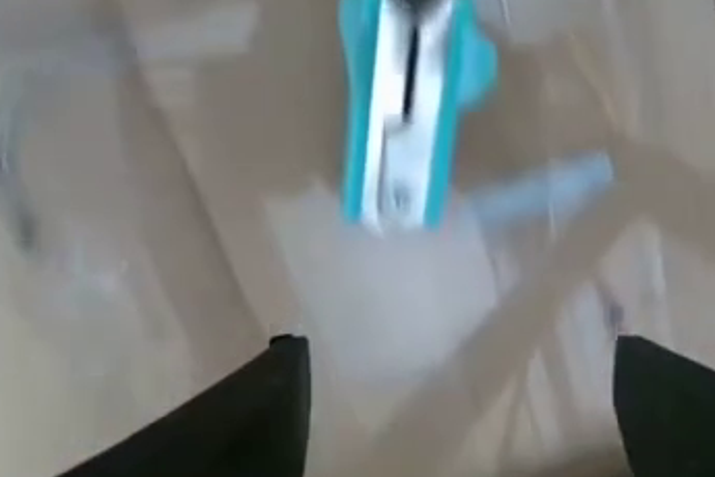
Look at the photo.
lateral correction for the teal staple remover at (417, 50)	0.3 in left
TCP advance needed to reach the teal staple remover at (417, 50)	1.6 in
